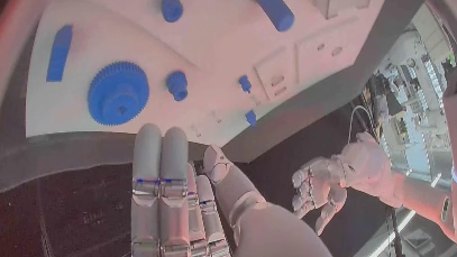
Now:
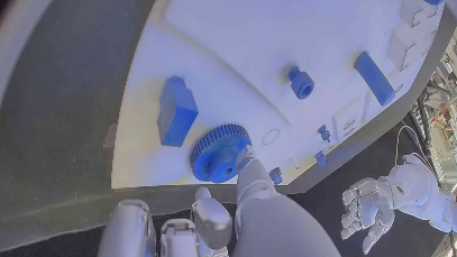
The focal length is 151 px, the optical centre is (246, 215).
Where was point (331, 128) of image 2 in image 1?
[255, 82]
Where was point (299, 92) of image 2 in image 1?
[166, 14]
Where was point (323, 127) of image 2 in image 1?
[244, 78]
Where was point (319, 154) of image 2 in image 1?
[250, 114]
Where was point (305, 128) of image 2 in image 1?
[220, 76]
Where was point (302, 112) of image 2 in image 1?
[201, 49]
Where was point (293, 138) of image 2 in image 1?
[206, 85]
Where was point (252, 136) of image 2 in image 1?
[149, 74]
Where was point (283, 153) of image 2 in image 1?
[199, 102]
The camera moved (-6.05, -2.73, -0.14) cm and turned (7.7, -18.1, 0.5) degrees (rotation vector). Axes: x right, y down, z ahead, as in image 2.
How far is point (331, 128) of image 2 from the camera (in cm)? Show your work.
Same point in image 1: (255, 82)
Lens distortion: too large to triangulate
Depth ≈ 21.4 cm
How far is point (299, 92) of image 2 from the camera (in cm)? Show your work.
Same point in image 1: (166, 14)
Lens distortion: too large to triangulate
Depth ≈ 7.8 cm
